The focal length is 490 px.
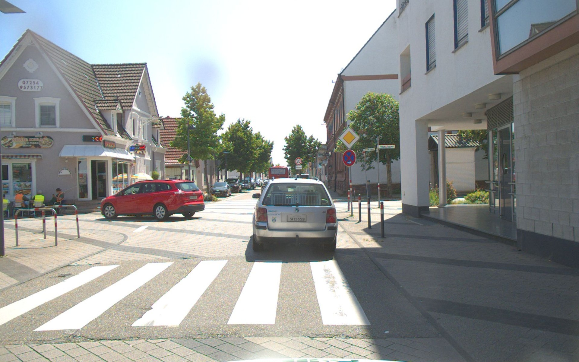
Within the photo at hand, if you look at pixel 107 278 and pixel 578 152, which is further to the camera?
pixel 107 278

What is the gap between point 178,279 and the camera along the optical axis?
7.25 meters

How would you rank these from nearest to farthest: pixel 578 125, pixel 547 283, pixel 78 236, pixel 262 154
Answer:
pixel 547 283, pixel 578 125, pixel 78 236, pixel 262 154

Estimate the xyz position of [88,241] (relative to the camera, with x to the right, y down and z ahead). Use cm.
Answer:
(-530, 157, 1254)

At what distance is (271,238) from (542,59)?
546 centimetres

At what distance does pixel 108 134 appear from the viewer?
27.0m

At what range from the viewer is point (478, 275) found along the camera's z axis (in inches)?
278

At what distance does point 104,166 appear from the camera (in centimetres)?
3383

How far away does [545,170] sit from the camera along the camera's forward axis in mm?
8167

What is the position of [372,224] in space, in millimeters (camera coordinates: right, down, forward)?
(2372, 1348, 14727)

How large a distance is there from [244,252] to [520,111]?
5.81 meters

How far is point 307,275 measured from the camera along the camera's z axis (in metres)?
7.41

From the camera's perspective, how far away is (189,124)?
41.0m

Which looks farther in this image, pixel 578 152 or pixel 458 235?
pixel 458 235

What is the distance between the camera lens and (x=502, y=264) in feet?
25.4

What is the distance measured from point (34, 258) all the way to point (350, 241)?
22.0 ft

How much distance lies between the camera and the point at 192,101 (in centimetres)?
3979

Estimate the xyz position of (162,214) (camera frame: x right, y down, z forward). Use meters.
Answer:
(-4.88, 1.27, 18.02)

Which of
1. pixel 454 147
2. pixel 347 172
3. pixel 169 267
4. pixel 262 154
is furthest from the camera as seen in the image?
pixel 262 154

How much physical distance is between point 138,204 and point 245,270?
11798 millimetres

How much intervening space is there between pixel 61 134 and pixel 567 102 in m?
25.4

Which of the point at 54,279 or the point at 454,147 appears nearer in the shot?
the point at 54,279

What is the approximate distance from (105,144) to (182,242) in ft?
58.7
